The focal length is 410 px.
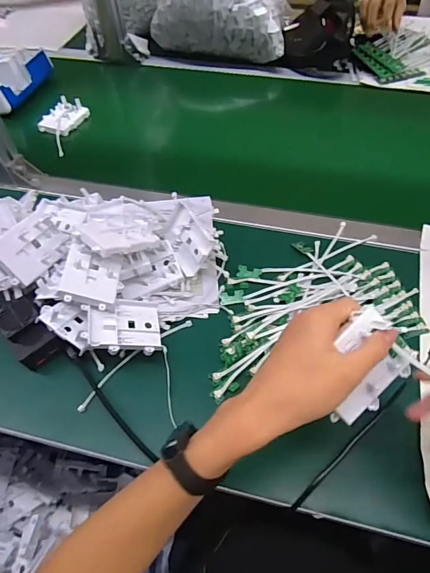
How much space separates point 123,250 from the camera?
0.454 metres

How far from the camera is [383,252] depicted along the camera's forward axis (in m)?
0.541

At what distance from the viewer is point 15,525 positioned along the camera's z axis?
0.708 m

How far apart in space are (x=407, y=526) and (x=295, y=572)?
0.486ft

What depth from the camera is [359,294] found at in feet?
1.634

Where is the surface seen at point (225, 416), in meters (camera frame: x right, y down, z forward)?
(0.008, 0.098, 0.306)

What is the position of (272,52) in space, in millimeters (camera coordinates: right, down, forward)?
(116, -472, 813)

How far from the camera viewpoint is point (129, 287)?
1.656 ft

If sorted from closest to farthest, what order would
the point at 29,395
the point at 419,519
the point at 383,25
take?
the point at 419,519 < the point at 29,395 < the point at 383,25

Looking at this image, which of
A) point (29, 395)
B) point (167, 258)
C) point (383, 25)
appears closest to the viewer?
point (29, 395)

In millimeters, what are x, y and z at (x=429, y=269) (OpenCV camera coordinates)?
(293, -23, 540)

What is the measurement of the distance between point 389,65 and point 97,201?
640mm

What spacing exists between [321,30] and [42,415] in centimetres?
86.3

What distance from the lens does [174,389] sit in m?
0.447

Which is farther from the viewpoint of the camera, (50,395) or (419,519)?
(50,395)

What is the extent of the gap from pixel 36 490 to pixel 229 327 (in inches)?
20.06

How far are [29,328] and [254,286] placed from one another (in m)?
0.267

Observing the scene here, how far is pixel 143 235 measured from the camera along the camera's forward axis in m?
0.483

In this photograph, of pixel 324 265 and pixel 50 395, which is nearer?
pixel 50 395

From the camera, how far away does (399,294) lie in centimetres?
49.2

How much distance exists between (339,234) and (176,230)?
22.7 cm

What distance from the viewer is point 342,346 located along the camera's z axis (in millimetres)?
323

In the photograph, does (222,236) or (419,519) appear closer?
(419,519)
